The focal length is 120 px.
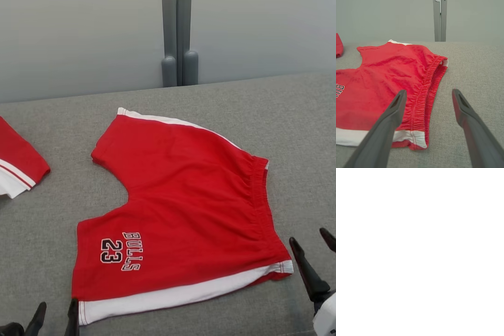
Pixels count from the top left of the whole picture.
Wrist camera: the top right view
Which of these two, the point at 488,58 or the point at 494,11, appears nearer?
the point at 488,58

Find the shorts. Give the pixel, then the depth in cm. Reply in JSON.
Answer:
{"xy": [381, 77], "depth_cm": 23.2}

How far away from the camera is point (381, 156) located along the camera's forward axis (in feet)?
0.199

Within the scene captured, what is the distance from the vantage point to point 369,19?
29.24 inches

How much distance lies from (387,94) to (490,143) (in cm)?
17.5

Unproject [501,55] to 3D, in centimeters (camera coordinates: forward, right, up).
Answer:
(29.1, 21.2, 7.5)

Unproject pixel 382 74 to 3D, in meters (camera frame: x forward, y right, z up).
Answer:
(0.249, -0.079, 0.020)

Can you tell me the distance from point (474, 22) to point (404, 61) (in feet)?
1.815

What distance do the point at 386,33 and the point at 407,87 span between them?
687mm

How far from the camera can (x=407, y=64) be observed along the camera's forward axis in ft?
0.895

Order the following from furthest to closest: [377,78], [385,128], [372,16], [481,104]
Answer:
[372,16] > [377,78] > [481,104] > [385,128]

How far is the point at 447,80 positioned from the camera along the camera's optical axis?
234mm

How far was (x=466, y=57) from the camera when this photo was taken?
0.984ft

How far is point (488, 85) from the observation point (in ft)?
0.692

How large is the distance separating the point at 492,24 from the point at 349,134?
76.6 centimetres

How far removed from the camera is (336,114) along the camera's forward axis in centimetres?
18.8

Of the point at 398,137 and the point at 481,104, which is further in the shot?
the point at 481,104

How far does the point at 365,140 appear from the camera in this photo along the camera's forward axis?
0.209 feet
